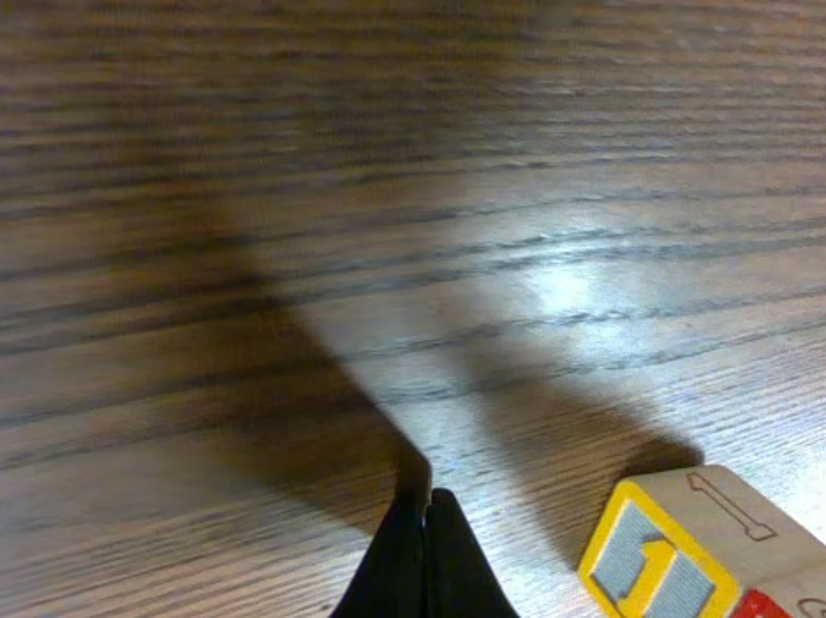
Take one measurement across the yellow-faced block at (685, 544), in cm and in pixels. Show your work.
True size ≈ 4.1 cm
Edges: (599, 603), (761, 494)
Size in the image = √((761 − 599)² + (603 − 494)²) = 195 px
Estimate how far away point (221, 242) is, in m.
0.07
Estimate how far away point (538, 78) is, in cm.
7.4
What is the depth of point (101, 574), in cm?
7.6
